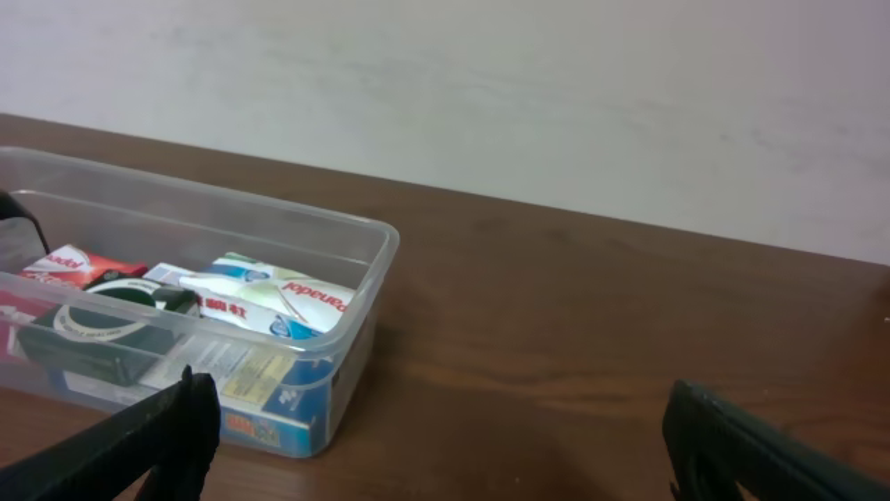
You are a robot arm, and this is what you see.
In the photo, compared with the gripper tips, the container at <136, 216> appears higher.
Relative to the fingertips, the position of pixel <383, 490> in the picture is lower.
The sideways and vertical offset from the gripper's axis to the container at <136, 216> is 0.237 m left and 0.050 m down.
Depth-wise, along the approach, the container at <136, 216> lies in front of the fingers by 0.252 m.
